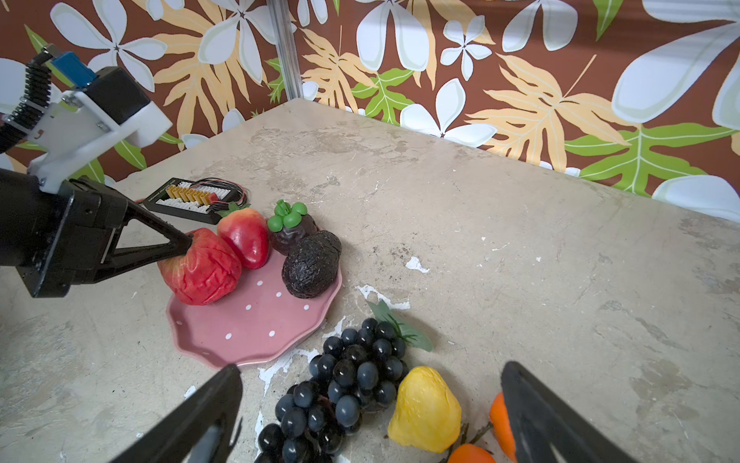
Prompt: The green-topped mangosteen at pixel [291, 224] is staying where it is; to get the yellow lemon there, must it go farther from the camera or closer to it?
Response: Farther.

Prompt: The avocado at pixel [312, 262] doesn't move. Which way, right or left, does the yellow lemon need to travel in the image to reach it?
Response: Left.

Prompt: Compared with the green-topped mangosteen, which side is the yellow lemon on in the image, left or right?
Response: Right.

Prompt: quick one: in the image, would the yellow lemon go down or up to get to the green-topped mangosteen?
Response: Up.

